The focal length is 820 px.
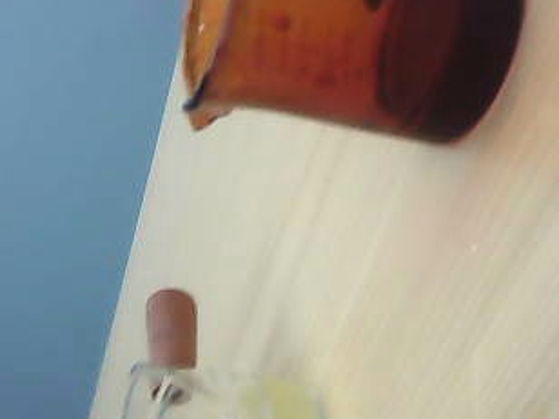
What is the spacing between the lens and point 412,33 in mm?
169

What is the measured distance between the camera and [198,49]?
0.650ft

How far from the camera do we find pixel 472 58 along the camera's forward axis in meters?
0.173

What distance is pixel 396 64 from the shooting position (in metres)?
0.171

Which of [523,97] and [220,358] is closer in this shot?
[523,97]

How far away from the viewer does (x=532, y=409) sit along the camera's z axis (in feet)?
0.487

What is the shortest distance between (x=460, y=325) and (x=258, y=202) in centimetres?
18.4

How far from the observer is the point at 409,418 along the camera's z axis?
0.192 meters

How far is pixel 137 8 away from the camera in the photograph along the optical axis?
1570 mm

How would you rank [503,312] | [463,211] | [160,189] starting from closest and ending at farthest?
[503,312], [463,211], [160,189]

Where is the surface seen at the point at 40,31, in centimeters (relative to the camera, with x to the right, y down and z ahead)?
(-44.2, -32.8, 156.6)

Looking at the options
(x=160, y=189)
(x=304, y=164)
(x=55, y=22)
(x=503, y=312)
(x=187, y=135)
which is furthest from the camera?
(x=55, y=22)

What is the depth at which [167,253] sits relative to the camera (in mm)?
548

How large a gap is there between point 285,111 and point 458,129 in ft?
0.130

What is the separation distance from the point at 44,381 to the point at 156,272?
1.685 metres

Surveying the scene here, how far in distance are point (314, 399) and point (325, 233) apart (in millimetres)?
55

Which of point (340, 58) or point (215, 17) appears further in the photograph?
point (215, 17)

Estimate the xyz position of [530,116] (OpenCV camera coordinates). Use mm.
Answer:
(50, -18, 166)

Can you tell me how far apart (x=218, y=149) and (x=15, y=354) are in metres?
1.767

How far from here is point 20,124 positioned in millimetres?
1670

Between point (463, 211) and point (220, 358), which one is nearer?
point (463, 211)

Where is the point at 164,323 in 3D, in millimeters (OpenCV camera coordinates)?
(-41, 40, 288)

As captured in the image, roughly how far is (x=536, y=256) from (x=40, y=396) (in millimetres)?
2162
